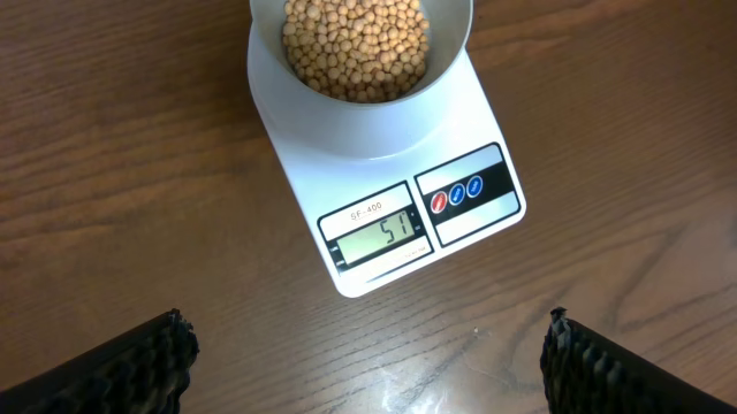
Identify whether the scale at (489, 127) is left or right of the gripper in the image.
Right
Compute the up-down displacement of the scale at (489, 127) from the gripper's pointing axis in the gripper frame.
7 millimeters up
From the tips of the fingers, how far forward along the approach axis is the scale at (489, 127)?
Approximately 195 millimeters
